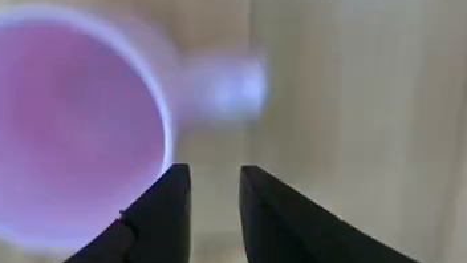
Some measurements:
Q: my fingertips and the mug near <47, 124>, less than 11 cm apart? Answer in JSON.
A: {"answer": false}
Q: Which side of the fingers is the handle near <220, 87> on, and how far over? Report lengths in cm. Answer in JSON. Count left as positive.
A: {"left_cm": -1.5}
